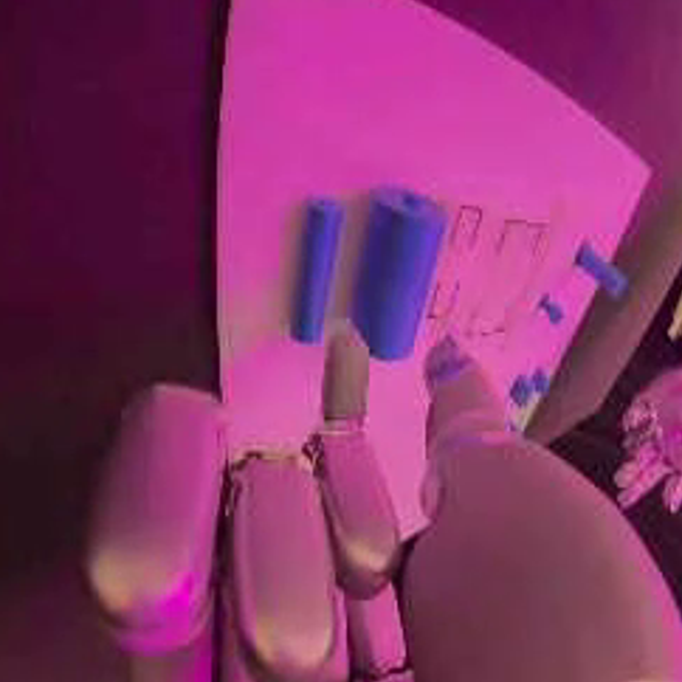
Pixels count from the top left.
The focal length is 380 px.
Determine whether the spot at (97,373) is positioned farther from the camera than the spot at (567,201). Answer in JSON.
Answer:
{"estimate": false}
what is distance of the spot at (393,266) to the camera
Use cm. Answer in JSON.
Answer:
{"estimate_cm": 15.8}
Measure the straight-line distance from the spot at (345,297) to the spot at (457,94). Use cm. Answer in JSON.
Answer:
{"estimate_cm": 9.4}
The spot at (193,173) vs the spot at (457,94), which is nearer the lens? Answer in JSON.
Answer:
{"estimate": "spot at (193,173)"}
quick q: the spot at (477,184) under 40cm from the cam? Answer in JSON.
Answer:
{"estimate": true}
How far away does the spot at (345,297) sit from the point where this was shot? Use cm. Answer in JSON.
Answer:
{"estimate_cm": 18.6}
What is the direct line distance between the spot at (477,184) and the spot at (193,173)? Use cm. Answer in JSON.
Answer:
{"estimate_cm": 14.1}
